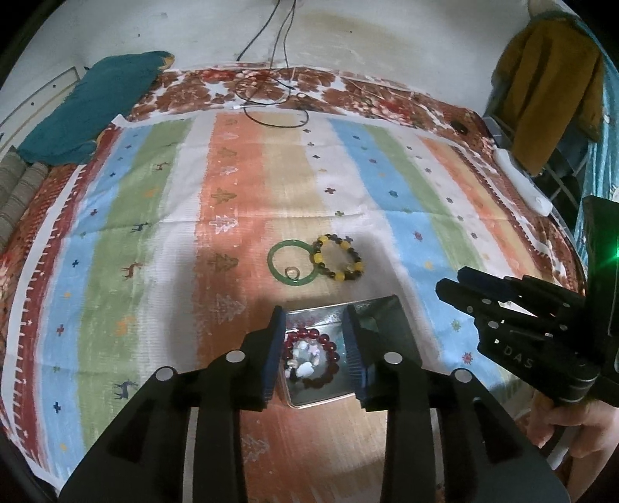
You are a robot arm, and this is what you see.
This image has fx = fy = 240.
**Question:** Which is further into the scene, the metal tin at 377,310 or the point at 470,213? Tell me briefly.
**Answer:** That's the point at 470,213.

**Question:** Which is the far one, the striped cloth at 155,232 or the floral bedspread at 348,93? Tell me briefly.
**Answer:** The floral bedspread lies farther out.

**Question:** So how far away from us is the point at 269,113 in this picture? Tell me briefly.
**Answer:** Approximately 56.9 centimetres.

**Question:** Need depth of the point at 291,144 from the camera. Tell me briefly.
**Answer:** Its depth is about 49.4 centimetres.

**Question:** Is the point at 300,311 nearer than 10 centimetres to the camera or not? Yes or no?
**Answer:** No.

